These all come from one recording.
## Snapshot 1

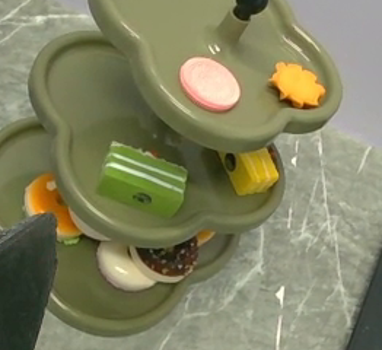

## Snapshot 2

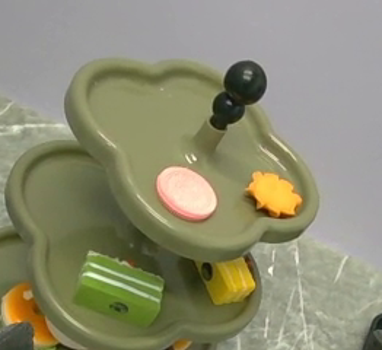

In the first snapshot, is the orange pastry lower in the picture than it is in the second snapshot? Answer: no
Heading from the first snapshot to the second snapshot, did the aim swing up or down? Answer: up
